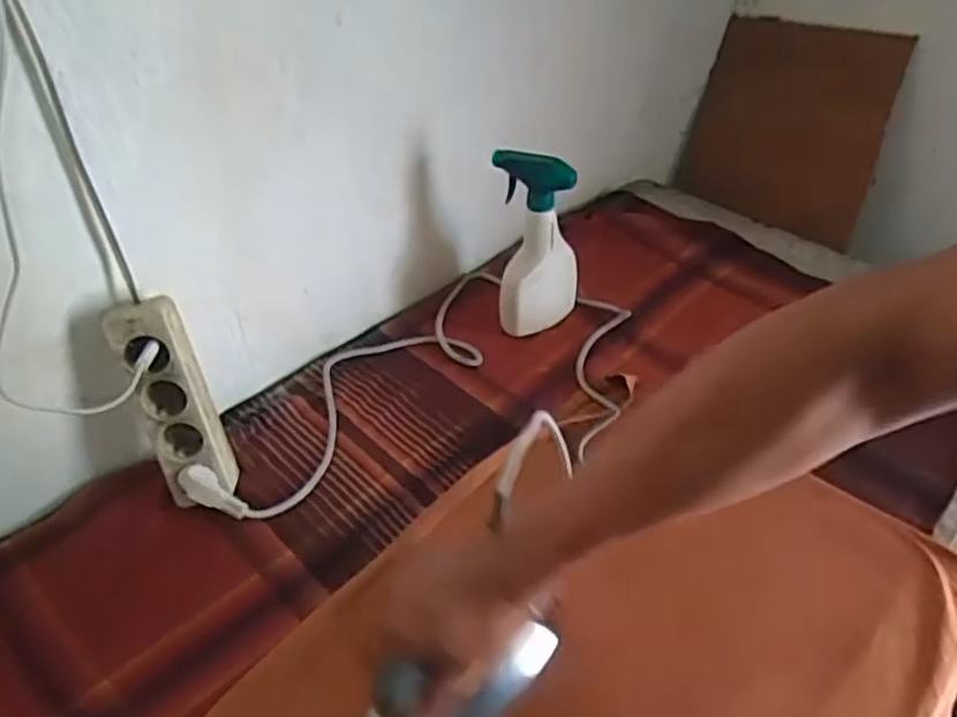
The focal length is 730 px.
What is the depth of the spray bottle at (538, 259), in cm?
83.6
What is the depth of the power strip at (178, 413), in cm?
67.2
